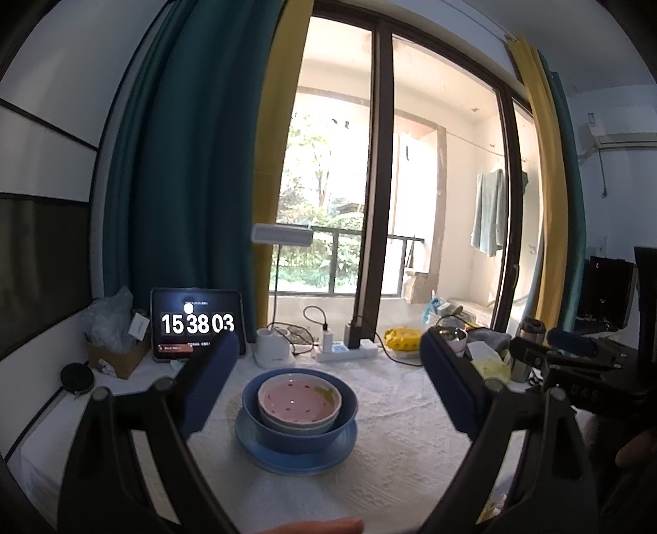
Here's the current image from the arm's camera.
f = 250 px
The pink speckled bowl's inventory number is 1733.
Is the dark blue bowl near (349, 405) out past 31 inches from the camera? Return a boolean.
false
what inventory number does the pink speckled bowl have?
The pink speckled bowl's inventory number is 1733.
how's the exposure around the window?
It's very bright and partly blown out by the daylight outside.
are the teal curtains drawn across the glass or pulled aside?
pulled aside
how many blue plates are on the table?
one
